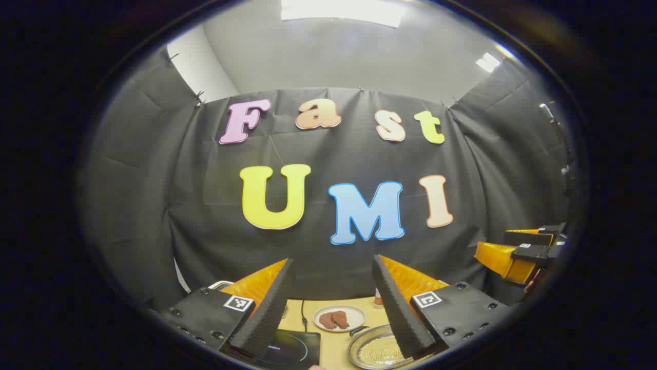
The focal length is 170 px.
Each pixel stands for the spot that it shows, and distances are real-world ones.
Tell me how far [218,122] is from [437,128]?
1.565 metres

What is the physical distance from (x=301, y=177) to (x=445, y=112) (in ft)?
4.455

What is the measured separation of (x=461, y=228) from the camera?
70.5 cm

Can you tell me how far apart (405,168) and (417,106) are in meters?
0.717

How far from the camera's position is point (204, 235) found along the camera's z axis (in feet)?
2.188

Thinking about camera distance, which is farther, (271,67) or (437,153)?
(271,67)

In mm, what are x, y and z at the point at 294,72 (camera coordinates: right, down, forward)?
(-546, -2144, 2039)

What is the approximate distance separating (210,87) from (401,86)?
301.0 cm

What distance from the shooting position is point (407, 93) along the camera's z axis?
2.122 meters

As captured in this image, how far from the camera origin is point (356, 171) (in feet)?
2.644

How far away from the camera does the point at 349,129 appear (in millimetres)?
884

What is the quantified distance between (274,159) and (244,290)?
0.805 m

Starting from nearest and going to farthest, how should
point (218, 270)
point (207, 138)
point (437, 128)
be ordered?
point (218, 270) < point (207, 138) < point (437, 128)

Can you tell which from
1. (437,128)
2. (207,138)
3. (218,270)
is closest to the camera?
(218,270)

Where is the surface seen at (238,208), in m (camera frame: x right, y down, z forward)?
(-0.443, 0.125, 0.720)

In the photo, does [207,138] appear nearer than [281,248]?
No

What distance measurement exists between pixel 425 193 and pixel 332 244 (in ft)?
1.874

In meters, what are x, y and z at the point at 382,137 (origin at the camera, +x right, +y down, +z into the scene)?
(0.318, -0.321, 0.878)

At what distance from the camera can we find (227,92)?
1.994 meters

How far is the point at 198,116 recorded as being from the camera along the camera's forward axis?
86.0 centimetres

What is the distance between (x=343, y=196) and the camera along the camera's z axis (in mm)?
757

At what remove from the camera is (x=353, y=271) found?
0.683m
